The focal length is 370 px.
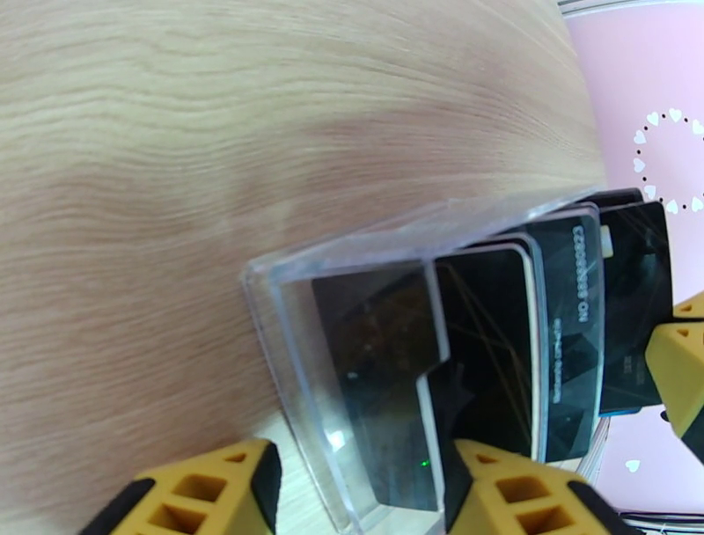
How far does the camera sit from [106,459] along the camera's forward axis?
0.213ft

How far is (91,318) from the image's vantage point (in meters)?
0.07

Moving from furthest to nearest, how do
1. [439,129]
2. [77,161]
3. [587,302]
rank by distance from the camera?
1. [439,129]
2. [587,302]
3. [77,161]

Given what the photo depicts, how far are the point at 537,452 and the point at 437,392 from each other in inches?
1.39

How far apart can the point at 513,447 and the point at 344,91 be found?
11.9 centimetres

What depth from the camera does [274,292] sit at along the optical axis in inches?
3.85

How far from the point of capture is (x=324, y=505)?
0.11 m

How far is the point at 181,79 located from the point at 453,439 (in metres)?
0.12

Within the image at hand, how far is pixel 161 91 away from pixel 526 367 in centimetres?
11.1

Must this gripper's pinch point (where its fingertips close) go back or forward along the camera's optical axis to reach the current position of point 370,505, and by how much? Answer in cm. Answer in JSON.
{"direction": "forward", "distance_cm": 3.1}

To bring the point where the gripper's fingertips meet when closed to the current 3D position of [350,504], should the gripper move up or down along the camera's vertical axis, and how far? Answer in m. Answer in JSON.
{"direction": "down", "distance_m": 0.036}

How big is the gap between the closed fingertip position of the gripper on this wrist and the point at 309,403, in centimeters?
2.3

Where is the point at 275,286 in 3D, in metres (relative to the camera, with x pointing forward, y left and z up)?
(0.098, 0.021, -0.003)

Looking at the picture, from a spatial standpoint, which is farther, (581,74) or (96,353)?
(581,74)

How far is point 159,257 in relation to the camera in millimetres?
78

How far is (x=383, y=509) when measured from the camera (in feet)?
0.41

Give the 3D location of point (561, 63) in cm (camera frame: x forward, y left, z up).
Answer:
(30.4, -23.0, 23.3)

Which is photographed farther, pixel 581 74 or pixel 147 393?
pixel 581 74

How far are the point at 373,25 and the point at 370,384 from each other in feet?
0.43

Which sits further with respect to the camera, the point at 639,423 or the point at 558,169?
the point at 639,423

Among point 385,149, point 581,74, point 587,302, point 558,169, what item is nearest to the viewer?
point 587,302

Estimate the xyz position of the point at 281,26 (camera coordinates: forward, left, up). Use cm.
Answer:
(9.5, 2.3, 7.8)

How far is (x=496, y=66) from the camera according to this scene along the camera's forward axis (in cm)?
18.8

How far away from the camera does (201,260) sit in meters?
0.09

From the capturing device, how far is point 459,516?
7.0 centimetres

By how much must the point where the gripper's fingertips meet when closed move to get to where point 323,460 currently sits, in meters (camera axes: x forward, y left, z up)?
(0.017, 0.012, -0.011)

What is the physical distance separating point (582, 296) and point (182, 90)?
4.70 inches
